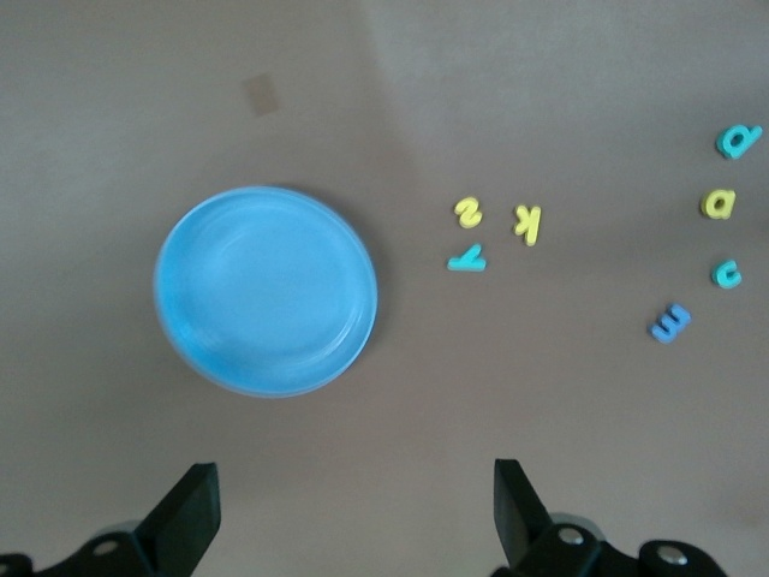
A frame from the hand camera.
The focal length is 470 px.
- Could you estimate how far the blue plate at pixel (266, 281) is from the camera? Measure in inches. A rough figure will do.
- ~17 in.
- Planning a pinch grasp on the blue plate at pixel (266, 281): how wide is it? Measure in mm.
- ~198 mm.
